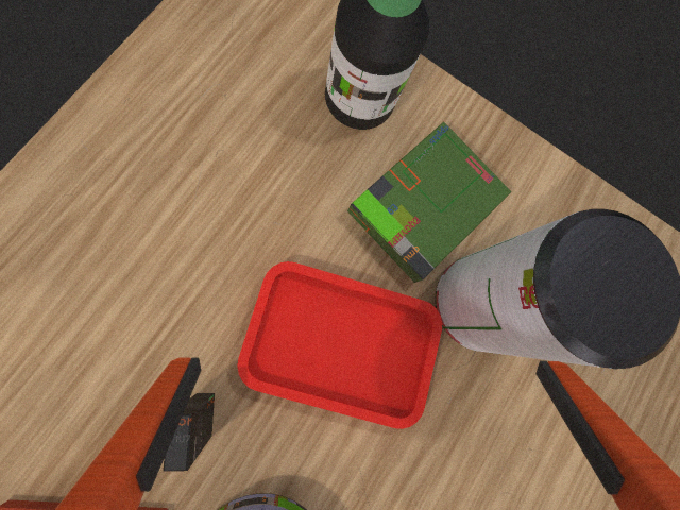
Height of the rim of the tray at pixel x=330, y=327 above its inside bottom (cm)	0.9
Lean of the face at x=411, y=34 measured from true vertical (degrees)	32
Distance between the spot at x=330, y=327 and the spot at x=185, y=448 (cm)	10.7
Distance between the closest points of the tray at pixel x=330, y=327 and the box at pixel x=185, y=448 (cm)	2.0
